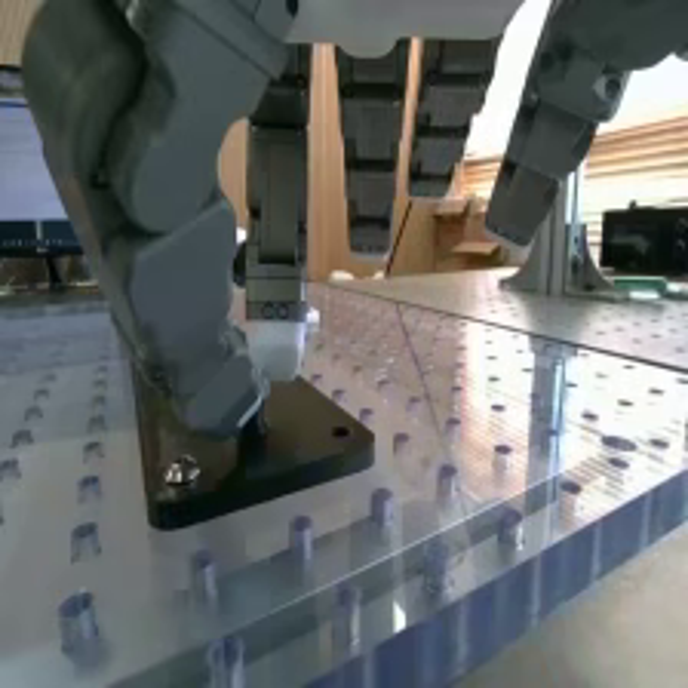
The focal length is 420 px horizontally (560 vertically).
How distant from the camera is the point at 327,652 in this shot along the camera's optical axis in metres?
0.078

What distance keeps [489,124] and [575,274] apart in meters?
3.252

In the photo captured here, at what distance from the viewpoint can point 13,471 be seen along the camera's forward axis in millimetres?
136

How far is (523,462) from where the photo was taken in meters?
0.136

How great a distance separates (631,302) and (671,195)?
2548 mm

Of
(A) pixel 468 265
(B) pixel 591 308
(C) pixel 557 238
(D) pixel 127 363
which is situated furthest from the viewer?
(A) pixel 468 265

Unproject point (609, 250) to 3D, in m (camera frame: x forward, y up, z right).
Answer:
(2.510, 0.419, 1.571)

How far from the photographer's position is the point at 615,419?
0.164 m

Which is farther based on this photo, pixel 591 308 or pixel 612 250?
pixel 612 250

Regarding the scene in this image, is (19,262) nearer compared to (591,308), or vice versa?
(591,308)

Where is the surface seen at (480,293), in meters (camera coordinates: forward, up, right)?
(0.483, 0.043, 0.152)

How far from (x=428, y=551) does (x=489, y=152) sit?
142.57 inches

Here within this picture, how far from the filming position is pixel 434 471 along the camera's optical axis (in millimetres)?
132

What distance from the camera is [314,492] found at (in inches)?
4.80

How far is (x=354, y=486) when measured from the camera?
12.5 centimetres

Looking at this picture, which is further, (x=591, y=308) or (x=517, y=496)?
(x=591, y=308)

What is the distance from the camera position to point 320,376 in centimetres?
21.8

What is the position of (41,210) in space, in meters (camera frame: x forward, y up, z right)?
(0.955, 0.228, -0.703)

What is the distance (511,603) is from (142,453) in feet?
0.353

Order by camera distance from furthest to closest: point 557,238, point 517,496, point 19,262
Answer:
point 19,262
point 557,238
point 517,496

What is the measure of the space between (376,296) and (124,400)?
318mm

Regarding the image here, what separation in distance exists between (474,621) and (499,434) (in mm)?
72

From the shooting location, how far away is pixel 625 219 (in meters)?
2.435
